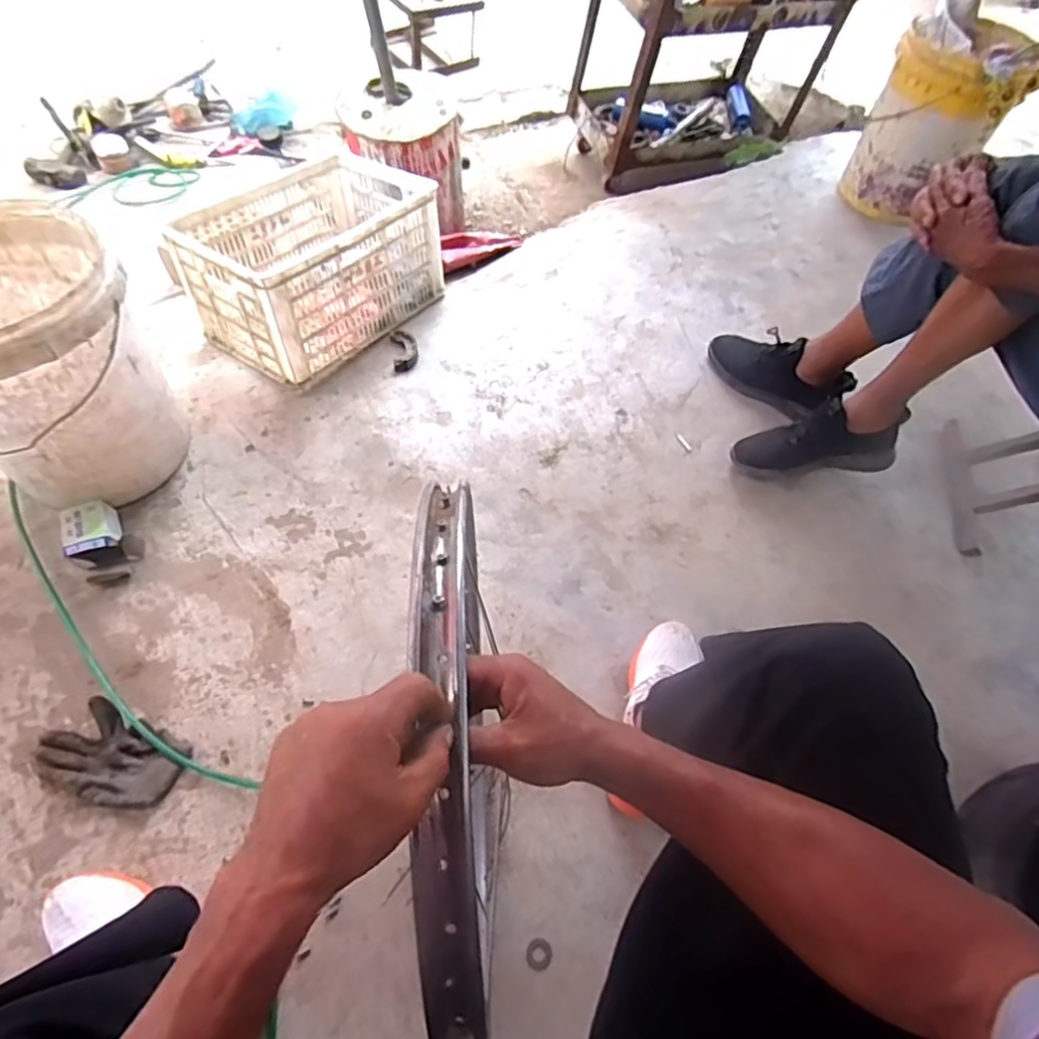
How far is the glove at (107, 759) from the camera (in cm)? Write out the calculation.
Edge pixels: (62, 729), (147, 808)
Physical size ~ 15.4 cm
Size in the image = sqrt((147 - 62)**2 + (808 - 729)**2) = 116 px
Focal length ~ 630 px
Depth = focal length * physical size / size in the image = 630 * 15.4 / 116 = 83.6 cm
